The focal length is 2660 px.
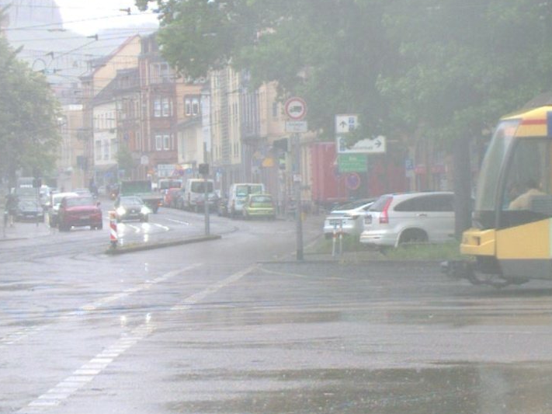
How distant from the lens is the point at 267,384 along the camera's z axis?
2405cm

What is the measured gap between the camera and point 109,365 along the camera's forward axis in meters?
26.3

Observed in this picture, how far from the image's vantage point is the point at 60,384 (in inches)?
954

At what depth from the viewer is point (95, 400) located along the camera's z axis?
22.2 meters

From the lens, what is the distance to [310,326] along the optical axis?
32.4 metres

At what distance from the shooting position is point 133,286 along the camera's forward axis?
255 feet

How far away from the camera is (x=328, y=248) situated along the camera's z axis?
7717cm

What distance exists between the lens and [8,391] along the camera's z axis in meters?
23.4

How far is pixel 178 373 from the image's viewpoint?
82.9 ft
